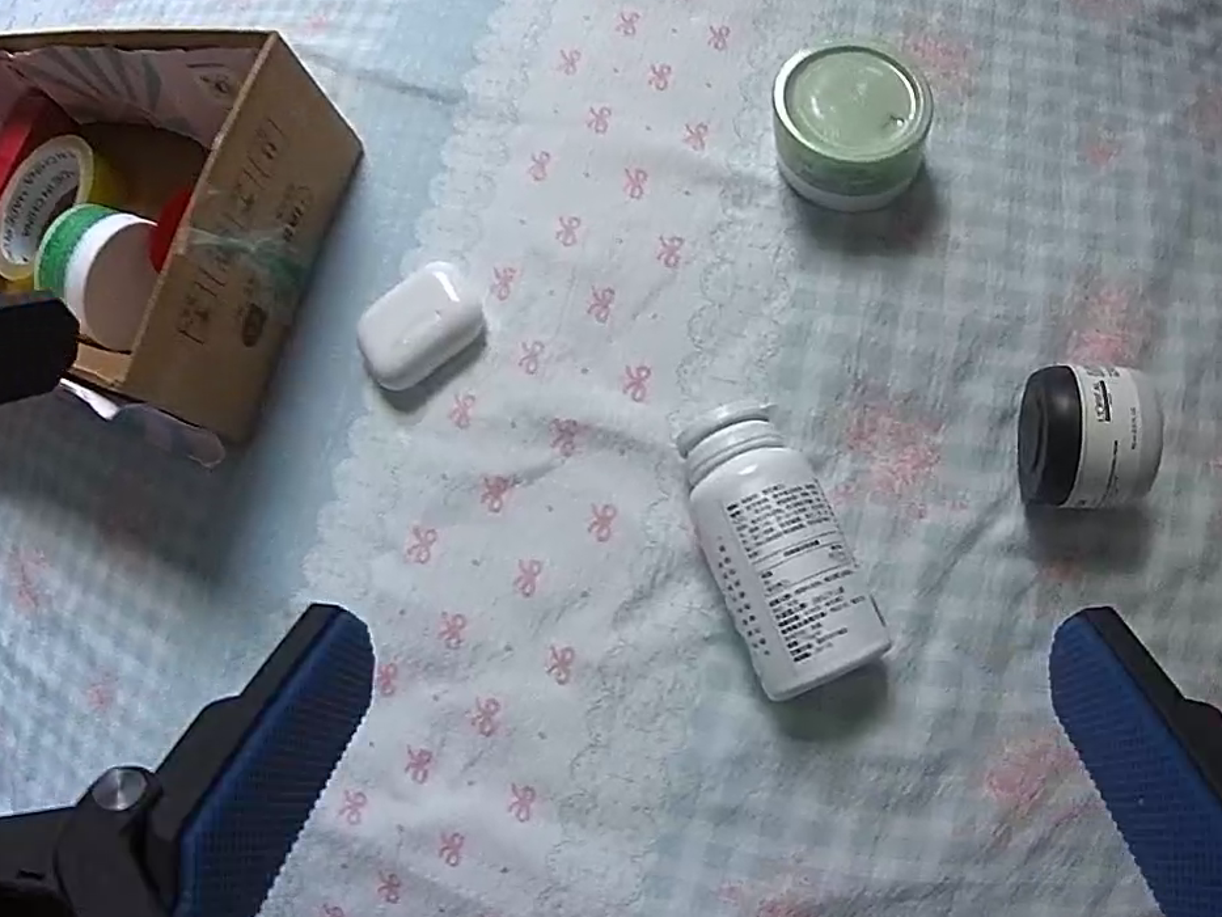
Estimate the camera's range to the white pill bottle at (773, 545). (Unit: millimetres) 264 mm.
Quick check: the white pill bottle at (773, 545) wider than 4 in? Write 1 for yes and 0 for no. 0
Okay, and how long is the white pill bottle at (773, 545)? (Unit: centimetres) 10.3 cm.
